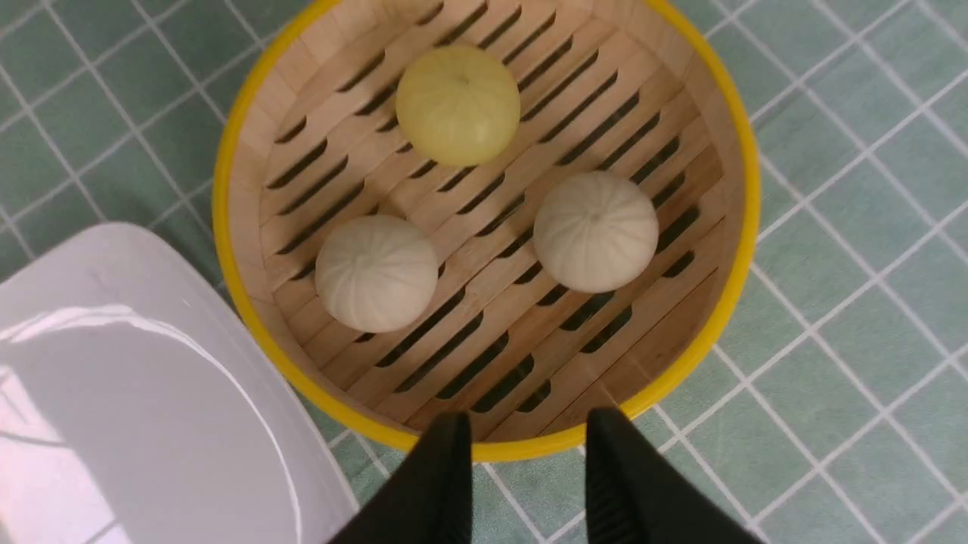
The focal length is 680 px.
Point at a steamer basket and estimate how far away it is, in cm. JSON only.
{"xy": [522, 352], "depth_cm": 30.7}
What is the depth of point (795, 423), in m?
0.321
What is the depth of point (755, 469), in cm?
31.8
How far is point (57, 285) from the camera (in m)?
0.337
